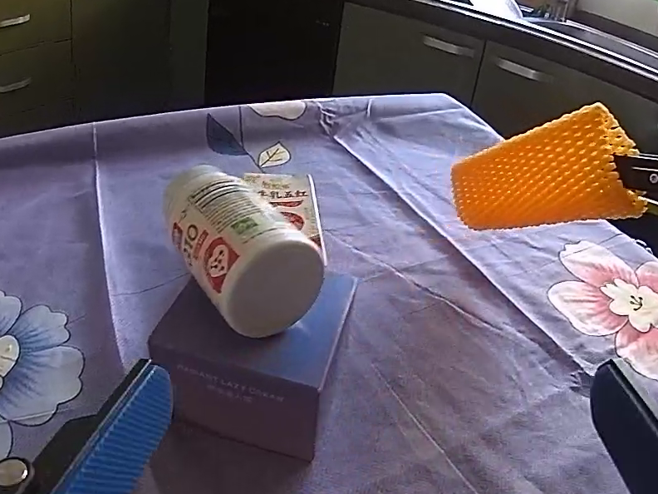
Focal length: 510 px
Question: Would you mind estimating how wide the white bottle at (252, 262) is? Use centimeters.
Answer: Looks like 4.3 cm.

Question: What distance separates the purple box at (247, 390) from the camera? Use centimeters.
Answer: It's about 19.7 cm away.

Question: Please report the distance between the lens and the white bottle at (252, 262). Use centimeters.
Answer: 18.3 cm from the camera.

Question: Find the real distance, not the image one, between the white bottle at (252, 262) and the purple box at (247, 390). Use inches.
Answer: They're about 2.2 in apart.

